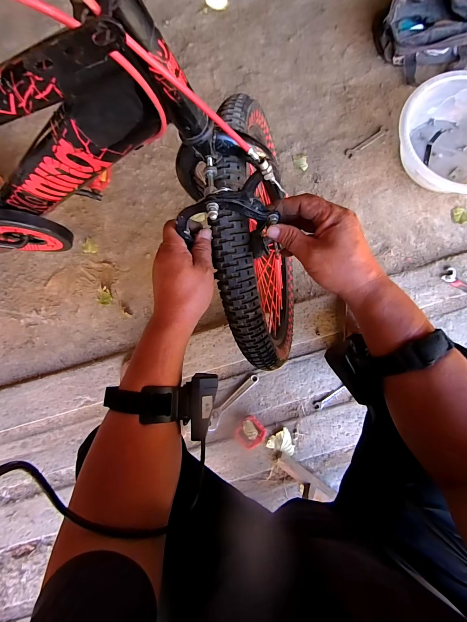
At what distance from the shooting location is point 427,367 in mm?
263

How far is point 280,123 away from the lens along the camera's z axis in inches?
34.07

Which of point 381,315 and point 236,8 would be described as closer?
point 381,315

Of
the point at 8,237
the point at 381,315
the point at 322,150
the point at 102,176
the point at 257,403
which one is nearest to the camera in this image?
the point at 381,315

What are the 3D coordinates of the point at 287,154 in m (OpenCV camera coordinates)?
(0.163, -0.472, 0.856)

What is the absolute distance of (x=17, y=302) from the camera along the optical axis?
33.04 inches

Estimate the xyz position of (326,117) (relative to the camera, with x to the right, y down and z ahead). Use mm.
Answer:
(285, -595, 874)

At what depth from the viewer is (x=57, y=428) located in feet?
2.650

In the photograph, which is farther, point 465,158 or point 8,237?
point 465,158

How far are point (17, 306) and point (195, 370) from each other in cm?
55.8

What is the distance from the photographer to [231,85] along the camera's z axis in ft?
2.876

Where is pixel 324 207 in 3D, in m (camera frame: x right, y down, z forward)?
(0.093, -0.107, 0.292)

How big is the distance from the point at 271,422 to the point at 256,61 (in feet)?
3.553

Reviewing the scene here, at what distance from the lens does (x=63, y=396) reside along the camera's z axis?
80.2 cm

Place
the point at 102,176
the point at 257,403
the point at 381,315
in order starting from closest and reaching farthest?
1. the point at 381,315
2. the point at 102,176
3. the point at 257,403

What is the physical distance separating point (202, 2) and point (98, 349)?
3.661ft

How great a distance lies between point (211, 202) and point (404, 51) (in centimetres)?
95.9

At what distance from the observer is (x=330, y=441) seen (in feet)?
2.515

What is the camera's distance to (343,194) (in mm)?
849

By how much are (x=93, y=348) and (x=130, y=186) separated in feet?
1.622

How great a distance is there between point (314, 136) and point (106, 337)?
870 millimetres

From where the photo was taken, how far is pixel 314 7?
887mm
